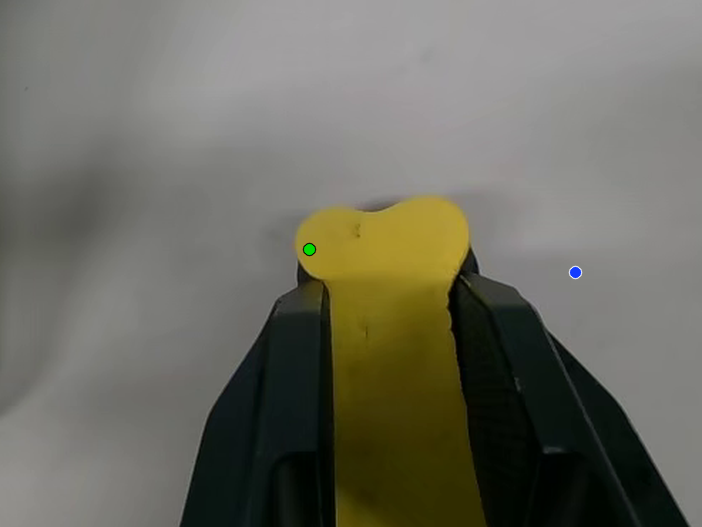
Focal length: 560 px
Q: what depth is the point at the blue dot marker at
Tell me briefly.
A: Roughly 4 inches from the viewpoint.
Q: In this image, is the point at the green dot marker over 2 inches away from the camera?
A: yep
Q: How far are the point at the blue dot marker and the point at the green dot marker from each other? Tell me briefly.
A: Around 2 inches.
